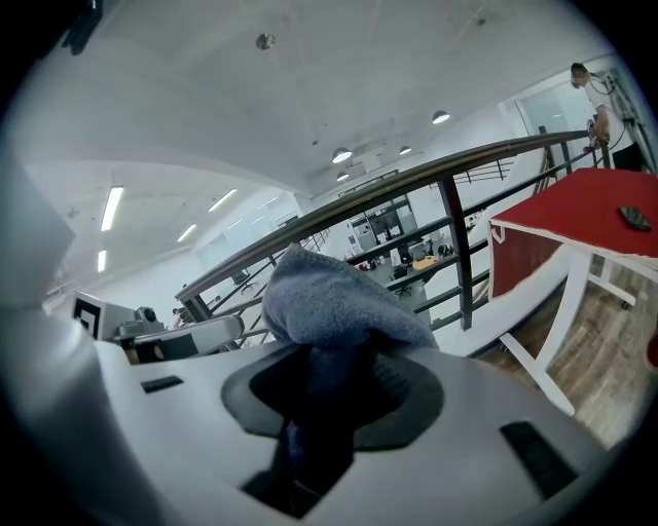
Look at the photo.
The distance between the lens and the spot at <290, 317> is 9.7 cm.
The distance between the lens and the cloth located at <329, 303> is 9.0 cm.
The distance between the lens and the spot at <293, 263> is 10.6 cm.
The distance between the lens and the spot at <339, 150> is 338.6 cm.
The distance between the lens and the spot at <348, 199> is 55.6 cm.
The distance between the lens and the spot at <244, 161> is 198.8 cm.
